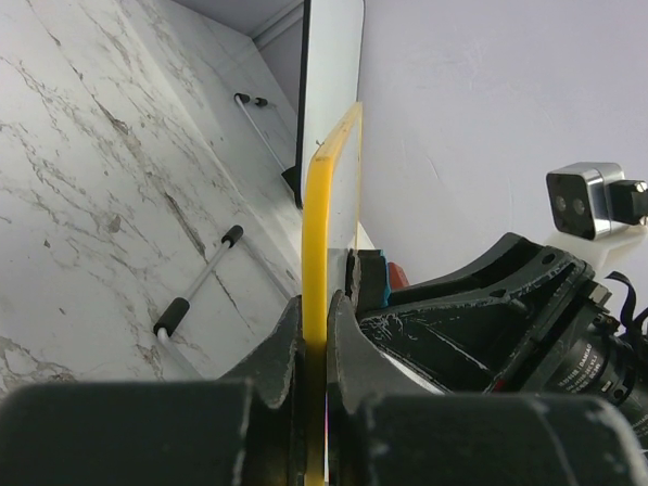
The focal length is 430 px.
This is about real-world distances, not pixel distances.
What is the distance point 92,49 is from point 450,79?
61.1 centimetres

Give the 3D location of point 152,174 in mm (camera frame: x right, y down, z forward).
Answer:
(-118, -47, 293)

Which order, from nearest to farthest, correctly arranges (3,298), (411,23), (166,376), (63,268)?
(3,298) < (63,268) < (166,376) < (411,23)

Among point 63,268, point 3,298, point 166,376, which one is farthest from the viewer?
point 166,376

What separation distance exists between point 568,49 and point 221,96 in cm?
57.9

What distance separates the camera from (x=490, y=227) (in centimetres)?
81.4

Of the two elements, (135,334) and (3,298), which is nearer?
(3,298)

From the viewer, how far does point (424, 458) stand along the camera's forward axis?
31mm

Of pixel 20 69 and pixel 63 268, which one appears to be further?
pixel 20 69

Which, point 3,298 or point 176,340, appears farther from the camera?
point 176,340

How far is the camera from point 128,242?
240mm

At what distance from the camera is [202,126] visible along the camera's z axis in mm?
399

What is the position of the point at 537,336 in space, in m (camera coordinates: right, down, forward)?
(0.113, 0.049, 0.222)

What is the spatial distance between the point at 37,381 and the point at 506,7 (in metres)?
0.81

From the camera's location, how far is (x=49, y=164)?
21.6 cm

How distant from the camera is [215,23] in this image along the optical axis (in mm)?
595

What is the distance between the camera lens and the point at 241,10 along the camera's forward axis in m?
0.62

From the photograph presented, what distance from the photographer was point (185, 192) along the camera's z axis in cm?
31.8

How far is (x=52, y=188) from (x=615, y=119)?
0.81m

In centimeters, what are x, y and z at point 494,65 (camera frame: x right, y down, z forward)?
(29.2, -30.4, 73.0)

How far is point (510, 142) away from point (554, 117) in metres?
0.08

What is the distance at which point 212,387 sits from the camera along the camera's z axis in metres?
0.03

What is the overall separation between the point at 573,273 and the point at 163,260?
0.23 m
